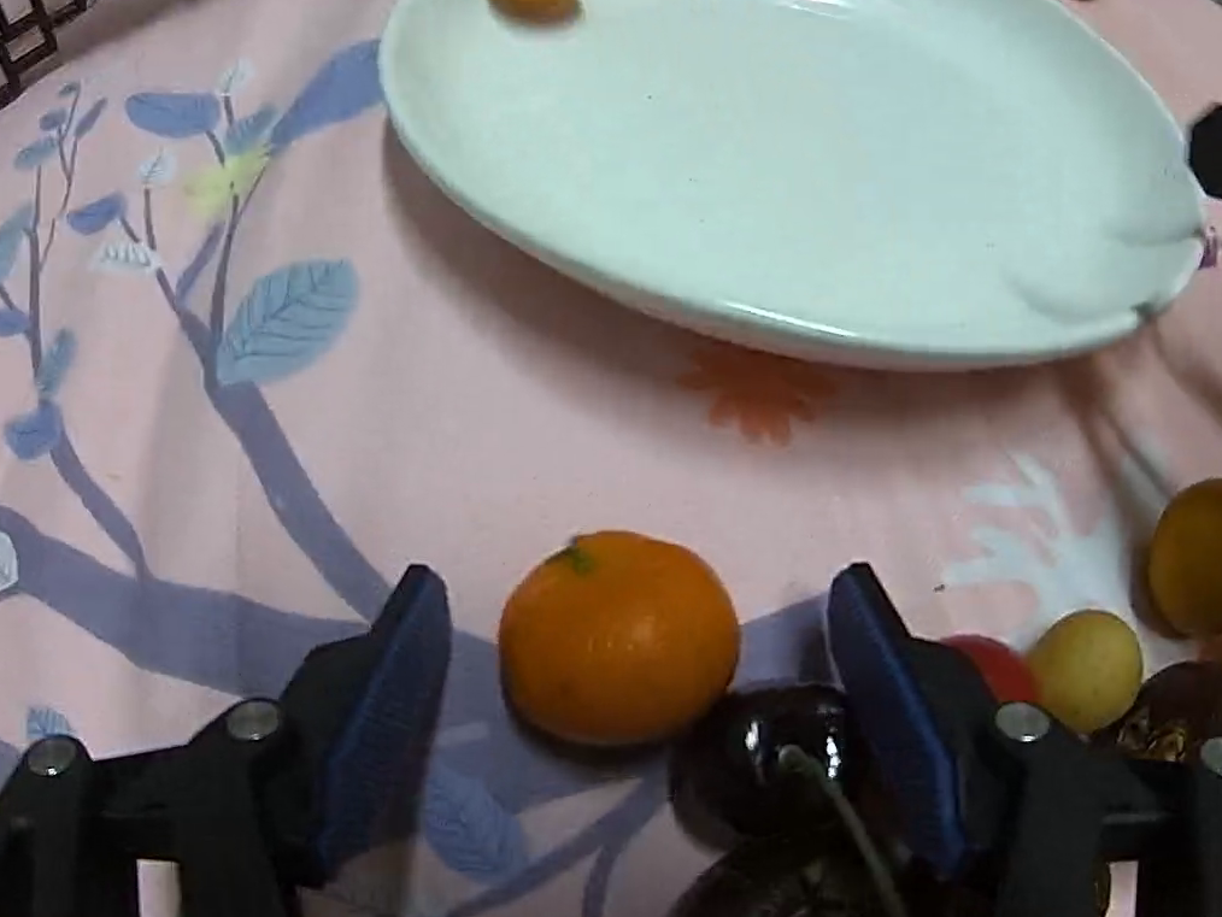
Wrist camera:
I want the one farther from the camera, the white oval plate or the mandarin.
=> white oval plate
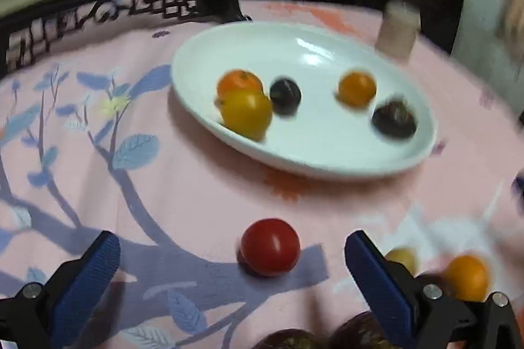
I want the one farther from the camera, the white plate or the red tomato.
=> white plate
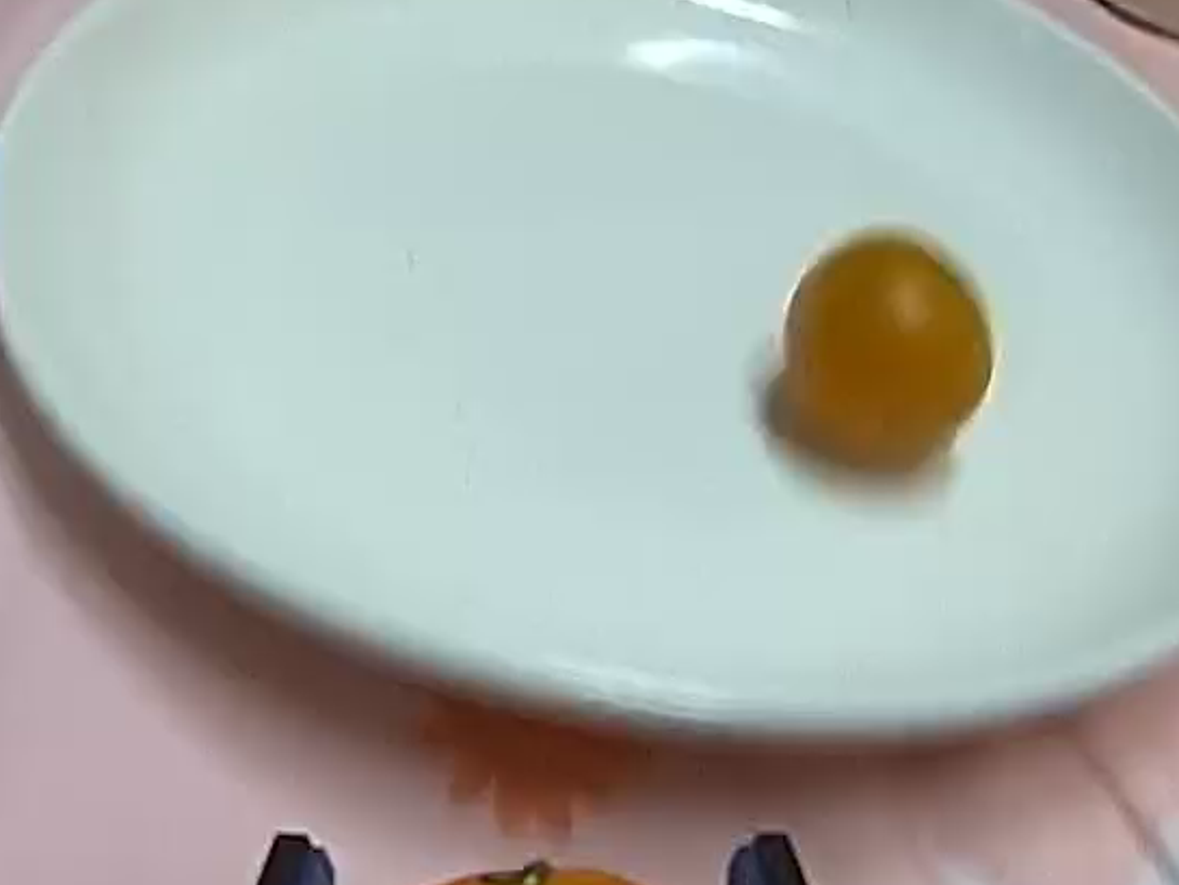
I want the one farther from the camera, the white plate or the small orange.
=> white plate
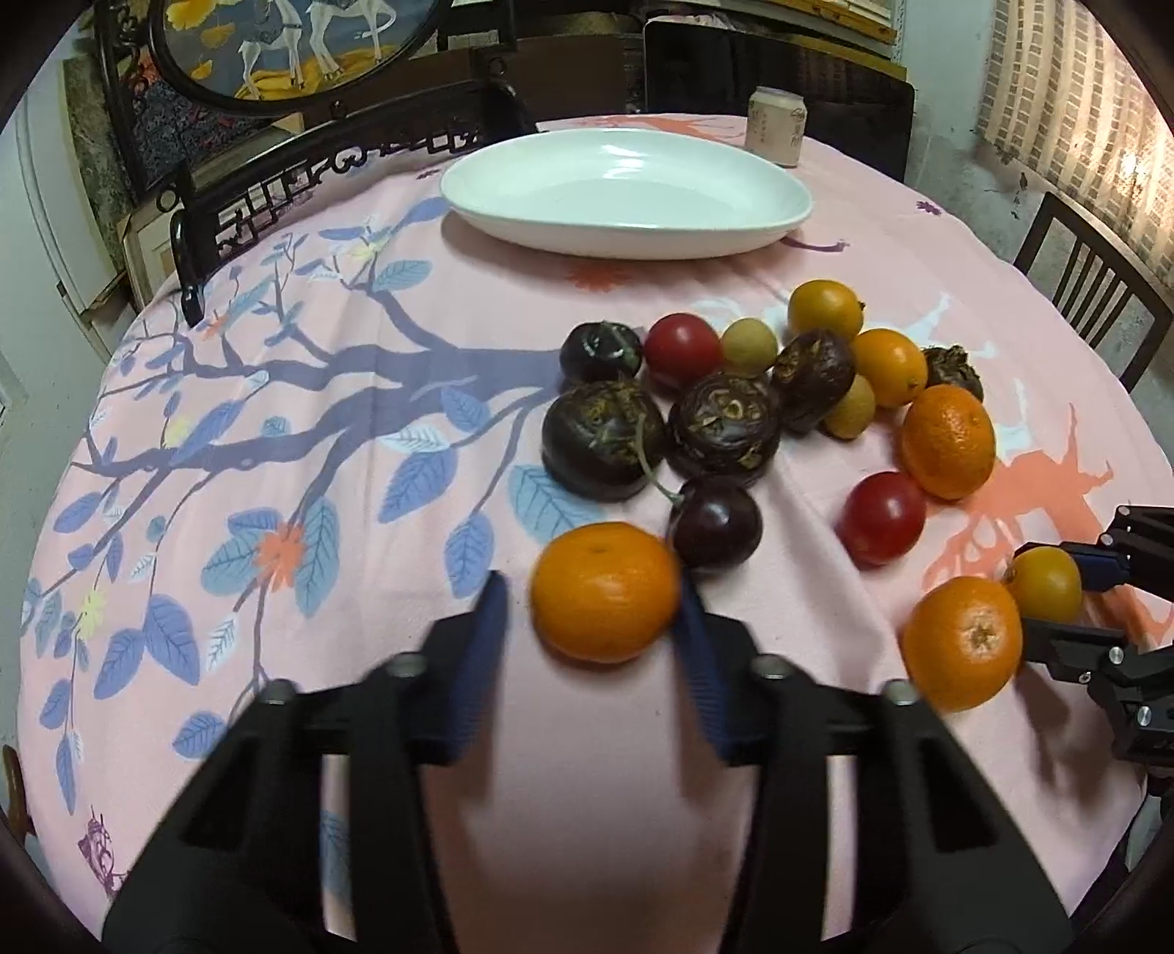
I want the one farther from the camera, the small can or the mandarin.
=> small can
